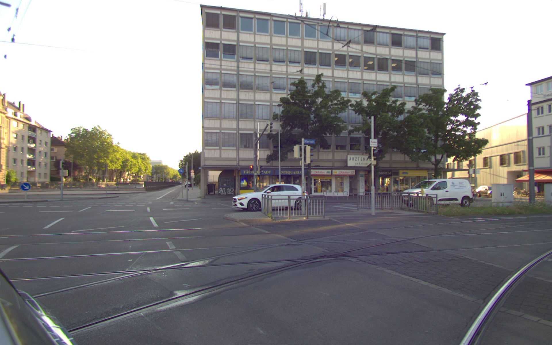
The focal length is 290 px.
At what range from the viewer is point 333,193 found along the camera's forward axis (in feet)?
105

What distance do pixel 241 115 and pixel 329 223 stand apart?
70.8ft

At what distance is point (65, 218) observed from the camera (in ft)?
40.0

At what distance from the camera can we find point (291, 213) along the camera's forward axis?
13.9 metres

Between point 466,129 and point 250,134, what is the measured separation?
22755 millimetres

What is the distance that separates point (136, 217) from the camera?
12.5m

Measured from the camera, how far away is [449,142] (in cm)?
3166

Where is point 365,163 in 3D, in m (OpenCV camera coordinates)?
(10.14, -0.83, 31.10)

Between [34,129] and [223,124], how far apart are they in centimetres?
7318

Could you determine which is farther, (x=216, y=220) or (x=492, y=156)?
(x=492, y=156)

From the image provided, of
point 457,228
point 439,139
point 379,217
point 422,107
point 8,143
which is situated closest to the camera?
point 457,228

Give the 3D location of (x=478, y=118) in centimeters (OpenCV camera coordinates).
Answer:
(1978, -493, 2742)

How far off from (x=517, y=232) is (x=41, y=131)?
98.3 m

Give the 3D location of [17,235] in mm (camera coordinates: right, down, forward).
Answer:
(-7249, 1773, 8179)

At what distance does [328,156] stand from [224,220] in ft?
74.8

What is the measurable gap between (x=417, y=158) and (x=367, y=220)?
18760mm

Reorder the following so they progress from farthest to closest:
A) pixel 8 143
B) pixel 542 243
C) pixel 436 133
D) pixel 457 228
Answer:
pixel 8 143 → pixel 436 133 → pixel 457 228 → pixel 542 243

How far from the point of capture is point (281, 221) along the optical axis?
36.5ft

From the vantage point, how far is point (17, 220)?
445 inches

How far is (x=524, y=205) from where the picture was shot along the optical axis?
1548 centimetres

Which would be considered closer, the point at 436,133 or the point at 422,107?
the point at 436,133

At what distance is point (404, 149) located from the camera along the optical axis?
28.2 metres

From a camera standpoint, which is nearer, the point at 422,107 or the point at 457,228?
the point at 457,228
